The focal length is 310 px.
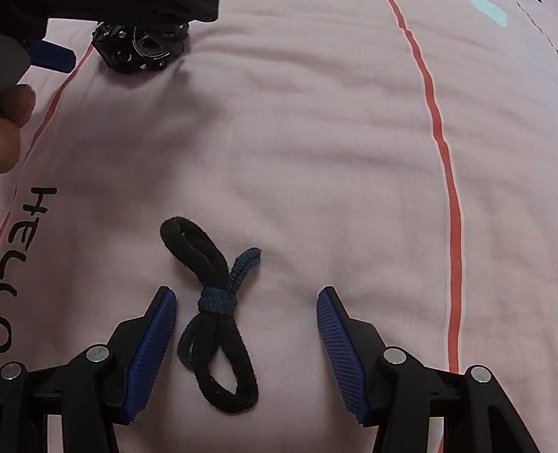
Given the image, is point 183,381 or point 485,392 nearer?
point 485,392

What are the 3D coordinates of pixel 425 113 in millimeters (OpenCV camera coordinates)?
(84, -63, 152)

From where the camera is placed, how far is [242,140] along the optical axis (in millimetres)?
146

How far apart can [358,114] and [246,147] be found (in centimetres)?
6.2

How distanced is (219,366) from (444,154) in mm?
145

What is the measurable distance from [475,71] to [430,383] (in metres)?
0.212

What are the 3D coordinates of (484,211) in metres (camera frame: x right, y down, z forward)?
(0.103, -0.007, 0.129)

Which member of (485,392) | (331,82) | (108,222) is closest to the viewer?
(485,392)

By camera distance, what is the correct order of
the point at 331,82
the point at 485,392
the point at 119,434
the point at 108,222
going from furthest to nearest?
the point at 331,82, the point at 108,222, the point at 119,434, the point at 485,392

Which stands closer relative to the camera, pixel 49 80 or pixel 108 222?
pixel 108 222

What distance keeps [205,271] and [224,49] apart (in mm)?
151

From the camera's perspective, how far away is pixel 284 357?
0.108 metres

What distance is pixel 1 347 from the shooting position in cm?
10.2

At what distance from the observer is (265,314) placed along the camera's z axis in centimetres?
11.4

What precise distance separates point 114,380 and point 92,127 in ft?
0.495

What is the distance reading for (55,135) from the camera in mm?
152

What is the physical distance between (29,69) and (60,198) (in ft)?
0.569

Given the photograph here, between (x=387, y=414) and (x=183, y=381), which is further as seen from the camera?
(x=183, y=381)

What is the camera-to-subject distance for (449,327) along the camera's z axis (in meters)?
0.110

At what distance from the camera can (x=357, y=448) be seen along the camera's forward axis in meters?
0.093

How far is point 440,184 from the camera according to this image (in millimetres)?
135

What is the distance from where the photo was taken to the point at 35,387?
0.186 ft

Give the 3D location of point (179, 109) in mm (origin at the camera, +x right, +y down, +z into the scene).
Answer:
(-54, -65, 156)
